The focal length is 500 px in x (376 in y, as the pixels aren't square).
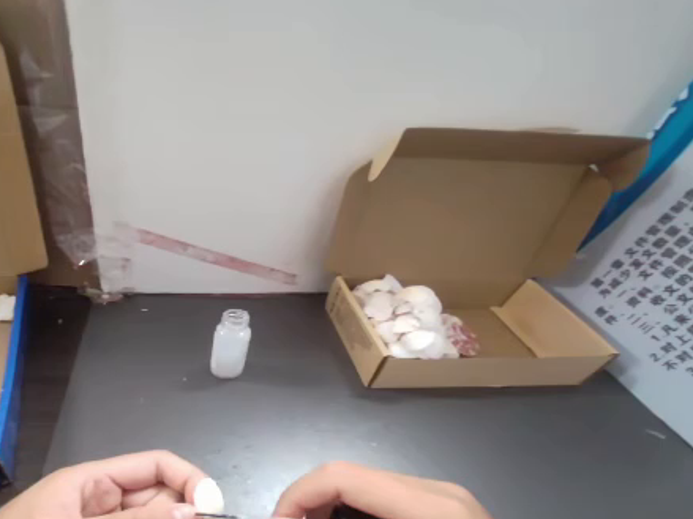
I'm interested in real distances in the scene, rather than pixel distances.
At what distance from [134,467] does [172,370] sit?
149 mm

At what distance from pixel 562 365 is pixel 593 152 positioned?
190 millimetres

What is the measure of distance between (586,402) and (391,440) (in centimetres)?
16.8

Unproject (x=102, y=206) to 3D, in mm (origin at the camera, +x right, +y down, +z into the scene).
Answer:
(-172, -54, 343)

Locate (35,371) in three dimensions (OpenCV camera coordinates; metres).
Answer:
(-0.210, 0.096, 0.291)

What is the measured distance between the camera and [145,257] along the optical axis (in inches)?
14.86

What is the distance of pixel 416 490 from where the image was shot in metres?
0.175

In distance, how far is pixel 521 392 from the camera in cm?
39.8

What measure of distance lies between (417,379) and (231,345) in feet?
0.459

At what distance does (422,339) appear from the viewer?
0.337m

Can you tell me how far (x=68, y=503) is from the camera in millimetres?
154

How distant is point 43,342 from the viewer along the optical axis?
321 millimetres

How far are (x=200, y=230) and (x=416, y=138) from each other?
16.3 cm

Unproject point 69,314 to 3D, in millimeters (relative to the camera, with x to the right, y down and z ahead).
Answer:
(-219, 53, 360)

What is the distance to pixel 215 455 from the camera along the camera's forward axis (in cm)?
26.3

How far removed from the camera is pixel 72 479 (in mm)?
165

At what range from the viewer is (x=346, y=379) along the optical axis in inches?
14.20
